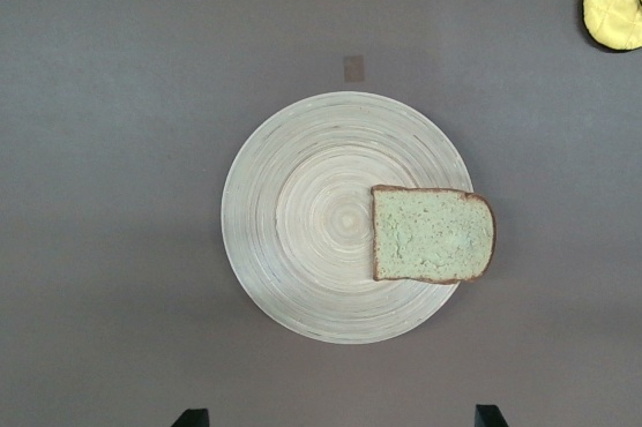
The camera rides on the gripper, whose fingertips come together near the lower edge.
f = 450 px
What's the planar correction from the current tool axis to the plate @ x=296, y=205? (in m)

To line the gripper up with the plate @ x=296, y=205 in its own frame, it should move 0.085 meters to the left and 0.077 meters up.

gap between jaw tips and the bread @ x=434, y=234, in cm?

The fingertips are 36.9 centimeters from the bread @ x=434, y=234.

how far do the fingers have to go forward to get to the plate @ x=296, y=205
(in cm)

39.7 centimeters.

